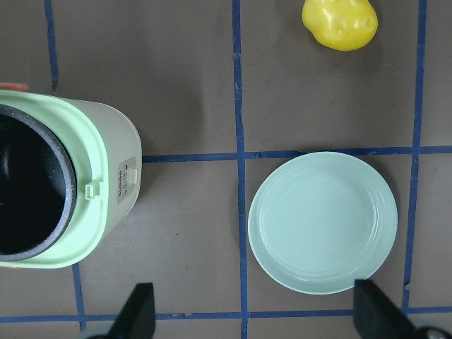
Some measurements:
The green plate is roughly 203 mm across.
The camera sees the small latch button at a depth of 384 mm.
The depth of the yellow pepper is 376 mm.
